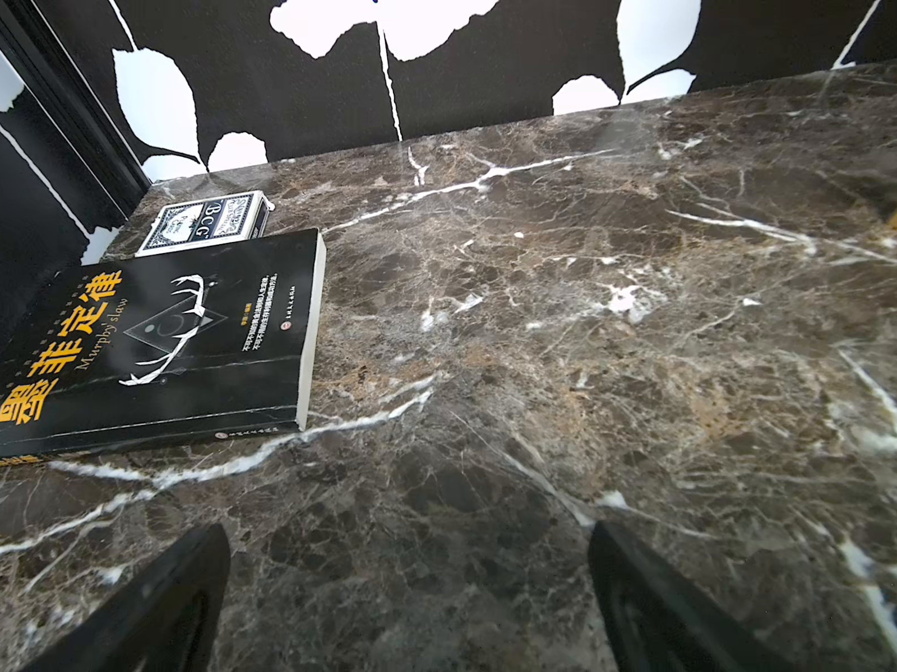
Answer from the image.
Q: is the gripper right of the black paperback book seen at 159,351
1) No 2) Yes
A: 2
Q: The black paperback book seen at 159,351 — how far ahead of the fingertips along the approach axis?
1) 24.1 cm 2) 7.3 cm 3) 13.2 cm
A: 3
